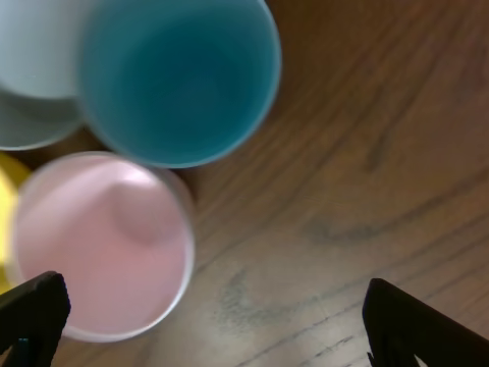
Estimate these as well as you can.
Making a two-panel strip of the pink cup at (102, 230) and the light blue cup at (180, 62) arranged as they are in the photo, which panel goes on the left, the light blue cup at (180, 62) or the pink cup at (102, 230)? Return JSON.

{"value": "the pink cup"}

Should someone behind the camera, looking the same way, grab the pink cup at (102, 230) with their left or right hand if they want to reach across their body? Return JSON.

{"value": "right"}

